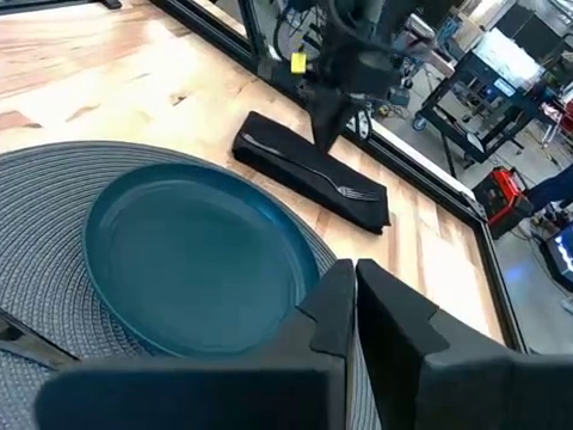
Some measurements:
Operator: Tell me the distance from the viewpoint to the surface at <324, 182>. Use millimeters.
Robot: 509 millimeters.
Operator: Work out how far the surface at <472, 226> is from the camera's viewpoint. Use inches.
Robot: 28 inches.
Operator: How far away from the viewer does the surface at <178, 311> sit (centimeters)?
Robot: 29 centimeters.
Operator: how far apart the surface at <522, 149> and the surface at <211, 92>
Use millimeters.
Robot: 3909 millimeters.
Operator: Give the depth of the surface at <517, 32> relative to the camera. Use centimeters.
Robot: 342 centimeters.
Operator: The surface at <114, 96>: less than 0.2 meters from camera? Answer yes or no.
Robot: No.
